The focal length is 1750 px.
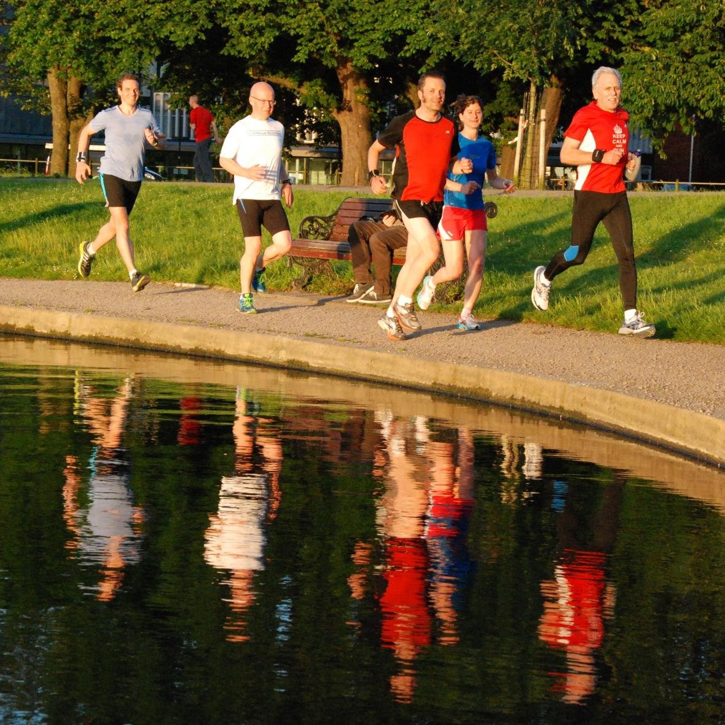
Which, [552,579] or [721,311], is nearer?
[552,579]

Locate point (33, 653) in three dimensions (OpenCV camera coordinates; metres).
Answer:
(-0.94, 0.83, 4.99)

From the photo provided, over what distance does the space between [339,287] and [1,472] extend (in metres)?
9.71

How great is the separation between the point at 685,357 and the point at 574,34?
92.4 feet

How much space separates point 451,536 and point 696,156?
172 ft

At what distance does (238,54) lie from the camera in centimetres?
4862

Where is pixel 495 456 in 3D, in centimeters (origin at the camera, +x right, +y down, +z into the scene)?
(68, 48, 900)

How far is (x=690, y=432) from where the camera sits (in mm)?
9344

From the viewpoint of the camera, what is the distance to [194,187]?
30312 millimetres

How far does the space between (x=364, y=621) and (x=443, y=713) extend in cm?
93

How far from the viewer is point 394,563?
20.7 feet

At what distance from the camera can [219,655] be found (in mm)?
5012

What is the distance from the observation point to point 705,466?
8.90 m

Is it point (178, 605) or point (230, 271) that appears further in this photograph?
point (230, 271)

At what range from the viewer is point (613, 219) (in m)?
12.8

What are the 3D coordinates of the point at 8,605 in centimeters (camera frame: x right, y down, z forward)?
(-111, 77, 552)

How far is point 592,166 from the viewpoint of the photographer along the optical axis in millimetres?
12711

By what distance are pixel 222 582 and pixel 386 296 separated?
405 inches

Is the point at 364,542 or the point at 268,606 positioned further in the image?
the point at 364,542

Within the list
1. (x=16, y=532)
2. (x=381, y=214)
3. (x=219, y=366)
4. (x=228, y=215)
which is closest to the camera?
(x=16, y=532)

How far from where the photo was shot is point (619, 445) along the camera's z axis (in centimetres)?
953

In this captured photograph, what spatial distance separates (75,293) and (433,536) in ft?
34.2

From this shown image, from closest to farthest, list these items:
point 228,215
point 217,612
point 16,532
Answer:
1. point 217,612
2. point 16,532
3. point 228,215
